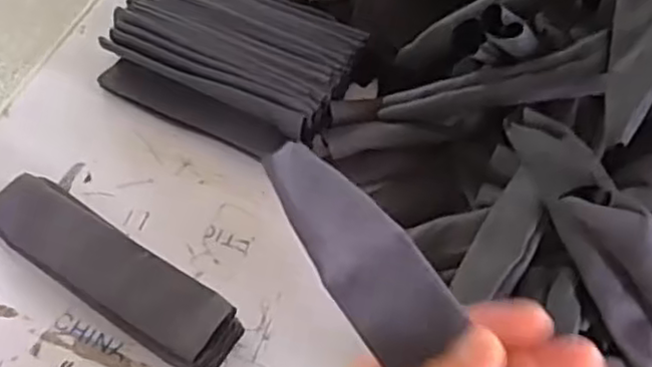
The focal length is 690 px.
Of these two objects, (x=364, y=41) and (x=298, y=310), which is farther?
(x=364, y=41)

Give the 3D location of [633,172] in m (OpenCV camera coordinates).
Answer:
(0.182, -0.007, 0.448)

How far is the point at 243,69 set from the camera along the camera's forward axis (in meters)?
0.550

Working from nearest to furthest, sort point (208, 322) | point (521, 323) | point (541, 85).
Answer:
point (521, 323), point (208, 322), point (541, 85)

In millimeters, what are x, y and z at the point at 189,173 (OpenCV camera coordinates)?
(-109, -8, 531)

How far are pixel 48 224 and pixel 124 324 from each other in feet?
0.307

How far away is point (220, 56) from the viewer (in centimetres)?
55.8

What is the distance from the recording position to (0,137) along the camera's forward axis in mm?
525

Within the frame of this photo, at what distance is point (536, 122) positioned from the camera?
45.9 centimetres

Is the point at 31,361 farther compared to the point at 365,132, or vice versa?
the point at 365,132

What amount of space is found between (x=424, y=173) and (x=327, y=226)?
0.734ft

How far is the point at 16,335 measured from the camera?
432 mm

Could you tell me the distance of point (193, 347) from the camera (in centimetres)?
40.9

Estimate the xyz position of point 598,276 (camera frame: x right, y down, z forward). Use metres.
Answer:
(0.153, 0.053, 0.424)

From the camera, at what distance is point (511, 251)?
447 mm

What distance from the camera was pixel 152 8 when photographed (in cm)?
57.7

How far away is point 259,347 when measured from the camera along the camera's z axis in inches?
17.92

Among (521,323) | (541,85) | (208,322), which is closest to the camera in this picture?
(521,323)

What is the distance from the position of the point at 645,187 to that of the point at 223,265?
272 millimetres

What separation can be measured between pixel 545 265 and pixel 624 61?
0.423 feet

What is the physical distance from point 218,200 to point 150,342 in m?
0.133

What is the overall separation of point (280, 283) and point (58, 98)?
247 millimetres
